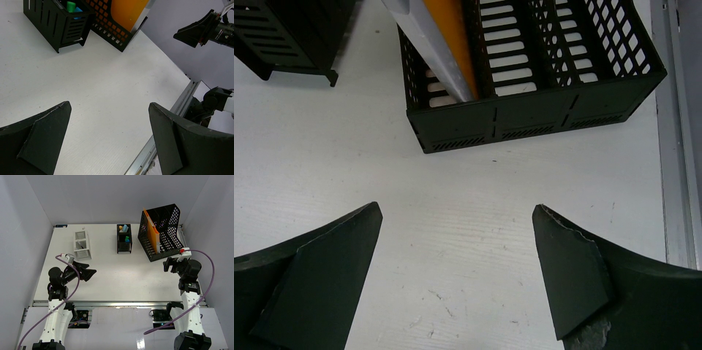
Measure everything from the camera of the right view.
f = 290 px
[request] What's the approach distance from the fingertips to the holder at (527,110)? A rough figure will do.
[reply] 6in.
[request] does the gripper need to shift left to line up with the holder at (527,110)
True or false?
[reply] False.
